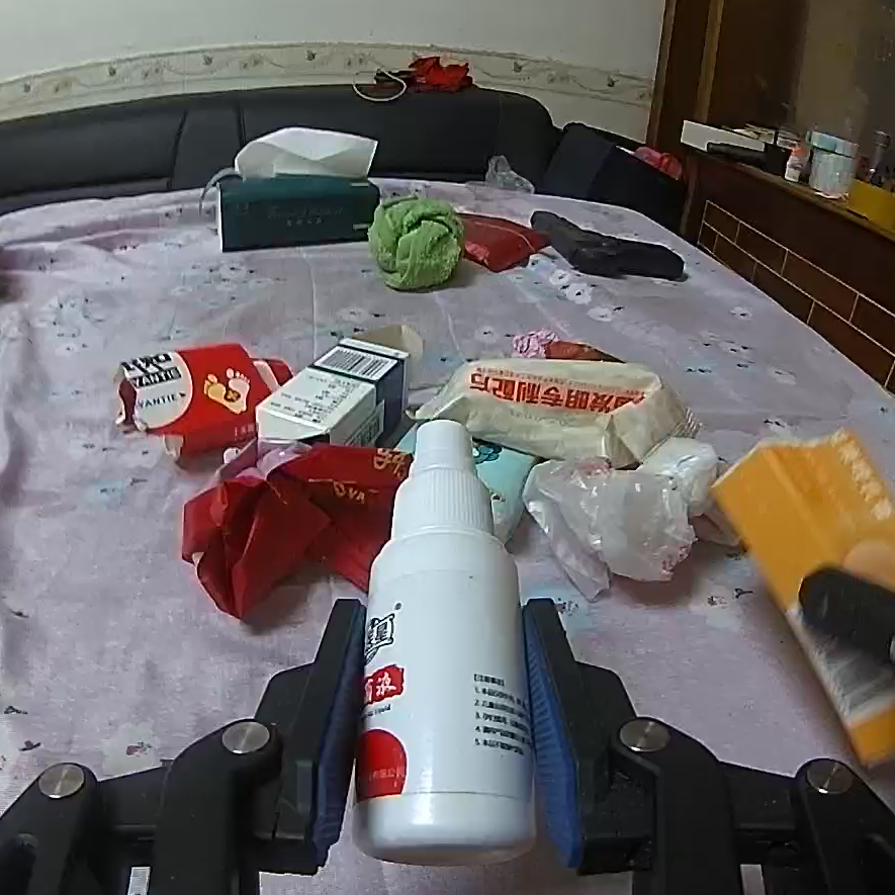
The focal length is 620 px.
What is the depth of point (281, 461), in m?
0.191
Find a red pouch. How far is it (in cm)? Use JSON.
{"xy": [272, 511], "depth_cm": 18.8}
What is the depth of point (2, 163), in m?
1.212
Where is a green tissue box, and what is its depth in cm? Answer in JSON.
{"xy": [272, 210], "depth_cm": 49.0}
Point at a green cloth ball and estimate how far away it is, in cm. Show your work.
Location: (418, 238)
Opposite edges: (372, 251), (464, 233)
Span in the image = √((464 − 372)² + (251 − 233)²) = 94 px
Real span ≈ 7.0 cm
Depth = focal length × real span ÷ span in the image = 620 × 7.0 ÷ 94 = 46.2 cm
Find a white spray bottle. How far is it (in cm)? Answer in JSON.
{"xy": [446, 735], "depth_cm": 8.7}
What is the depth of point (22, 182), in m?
1.239
